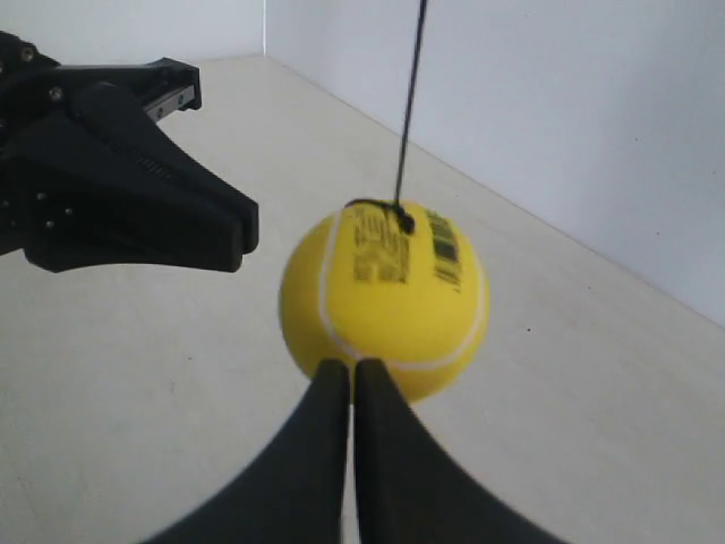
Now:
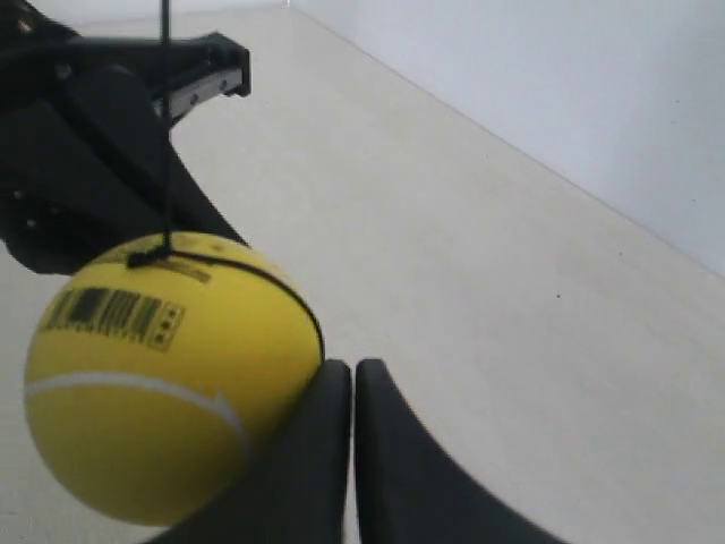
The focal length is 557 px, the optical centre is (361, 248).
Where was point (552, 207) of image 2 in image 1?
[523, 244]
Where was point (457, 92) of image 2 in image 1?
[428, 135]
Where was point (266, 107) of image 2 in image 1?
[242, 152]
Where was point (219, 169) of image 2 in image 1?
hidden
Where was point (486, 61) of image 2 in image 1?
[454, 106]
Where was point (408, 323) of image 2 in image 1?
hidden
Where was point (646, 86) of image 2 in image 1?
[605, 126]
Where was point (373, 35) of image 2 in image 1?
[346, 83]
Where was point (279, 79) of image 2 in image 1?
[255, 126]
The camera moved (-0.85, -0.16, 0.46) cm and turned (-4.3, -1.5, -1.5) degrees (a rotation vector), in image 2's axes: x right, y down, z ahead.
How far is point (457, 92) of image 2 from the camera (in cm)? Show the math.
In image 1: (428, 135)
Lens distortion: small
Without the rotation = (428, 135) rotated by (4.3, 1.5, 1.5) degrees = (448, 92)
Shift in x = 448 - 457 = -9 px, too small to triangulate
Depth by eye: about 62.8 cm
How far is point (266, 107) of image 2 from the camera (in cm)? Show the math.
In image 1: (242, 152)
Lens distortion: small
Without the rotation = (242, 152) rotated by (4.3, 1.5, 1.5) degrees = (259, 106)
Shift in x = 259 - 266 = -7 px, too small to triangulate
Depth by eye: about 60.9 cm
